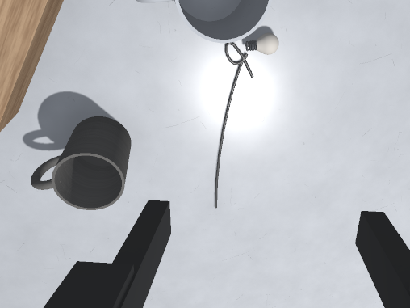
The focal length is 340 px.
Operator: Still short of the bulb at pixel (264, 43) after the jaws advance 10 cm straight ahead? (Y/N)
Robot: Y
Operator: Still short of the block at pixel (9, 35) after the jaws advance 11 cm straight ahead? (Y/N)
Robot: Y
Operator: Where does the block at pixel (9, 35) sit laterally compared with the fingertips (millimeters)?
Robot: 227 mm left
